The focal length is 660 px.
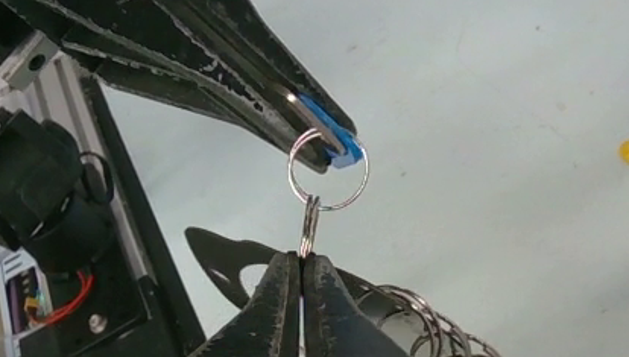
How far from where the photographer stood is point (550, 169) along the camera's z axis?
19.26 inches

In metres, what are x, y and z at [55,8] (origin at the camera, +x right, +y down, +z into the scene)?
(-0.055, -0.036, 0.137)

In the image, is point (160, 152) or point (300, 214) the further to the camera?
point (160, 152)

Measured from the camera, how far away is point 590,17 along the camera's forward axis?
0.577m

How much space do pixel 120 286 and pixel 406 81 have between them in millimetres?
302

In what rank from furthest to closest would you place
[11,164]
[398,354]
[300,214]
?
[300,214] → [11,164] → [398,354]

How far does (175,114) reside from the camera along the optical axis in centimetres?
65.1

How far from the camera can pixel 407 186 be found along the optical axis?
1.693 ft

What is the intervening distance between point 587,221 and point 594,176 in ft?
0.129

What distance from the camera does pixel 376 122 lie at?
1.865ft

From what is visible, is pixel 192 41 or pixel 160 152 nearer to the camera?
pixel 192 41

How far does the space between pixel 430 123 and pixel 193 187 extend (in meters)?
0.214

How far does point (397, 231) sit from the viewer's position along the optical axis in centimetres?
49.3

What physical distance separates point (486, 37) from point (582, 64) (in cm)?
9.1

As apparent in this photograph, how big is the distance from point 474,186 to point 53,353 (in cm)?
34.9

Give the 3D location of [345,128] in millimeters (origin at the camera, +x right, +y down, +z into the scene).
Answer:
(8, -13, 171)

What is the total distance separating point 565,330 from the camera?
411 millimetres

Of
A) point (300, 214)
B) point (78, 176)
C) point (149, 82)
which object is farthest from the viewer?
point (300, 214)

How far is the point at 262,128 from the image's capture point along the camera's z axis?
16.9cm

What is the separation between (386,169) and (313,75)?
0.148 m

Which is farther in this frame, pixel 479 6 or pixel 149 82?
pixel 479 6

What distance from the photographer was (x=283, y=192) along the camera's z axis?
1.799 feet

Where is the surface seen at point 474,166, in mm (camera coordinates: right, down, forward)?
(125, -9, 511)
